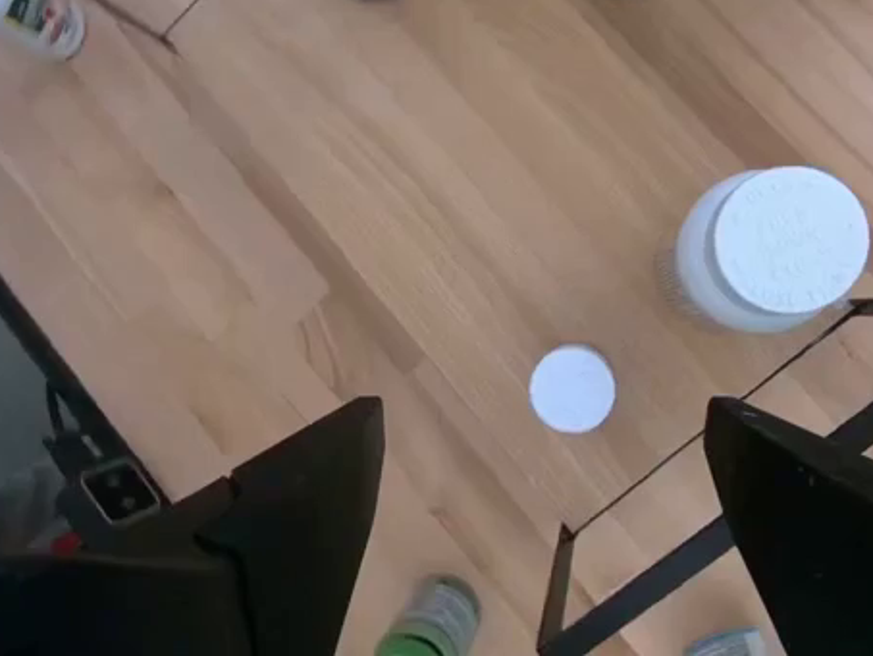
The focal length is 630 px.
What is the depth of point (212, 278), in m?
0.446
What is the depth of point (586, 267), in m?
0.356
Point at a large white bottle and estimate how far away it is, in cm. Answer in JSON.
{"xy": [41, 20], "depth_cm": 43.3}
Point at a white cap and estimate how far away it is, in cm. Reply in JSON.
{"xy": [571, 388], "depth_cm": 27.9}
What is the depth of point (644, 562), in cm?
39.5
